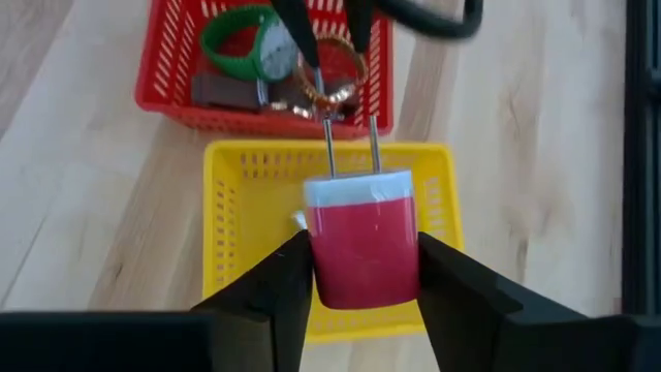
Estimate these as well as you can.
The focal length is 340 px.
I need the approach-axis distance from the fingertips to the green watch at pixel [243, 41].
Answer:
0.185 m
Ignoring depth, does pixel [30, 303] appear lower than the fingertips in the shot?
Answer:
yes
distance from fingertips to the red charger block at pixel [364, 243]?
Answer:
0.024 m
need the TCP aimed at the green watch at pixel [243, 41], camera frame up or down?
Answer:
up
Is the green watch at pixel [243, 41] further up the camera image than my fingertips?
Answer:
yes
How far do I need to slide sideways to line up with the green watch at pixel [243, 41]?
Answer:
0.078 m to the left
